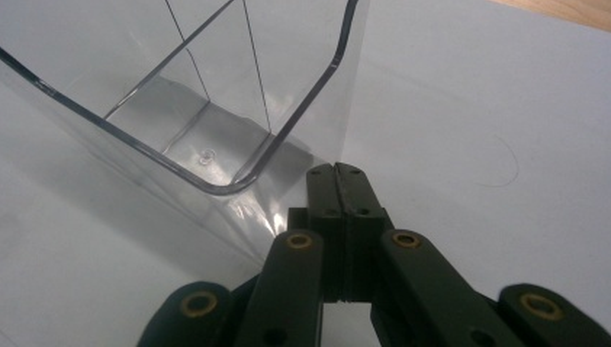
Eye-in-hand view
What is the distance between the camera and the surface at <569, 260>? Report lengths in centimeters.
Looks like 13.8 cm.
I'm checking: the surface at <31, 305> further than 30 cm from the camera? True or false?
false
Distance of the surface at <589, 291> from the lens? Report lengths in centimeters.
Maybe 13.2 cm.
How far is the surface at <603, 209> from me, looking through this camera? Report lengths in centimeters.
Estimated at 14.8 cm.
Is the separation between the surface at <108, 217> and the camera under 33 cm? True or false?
true
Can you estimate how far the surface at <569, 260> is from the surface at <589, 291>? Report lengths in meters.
0.013 m or so.
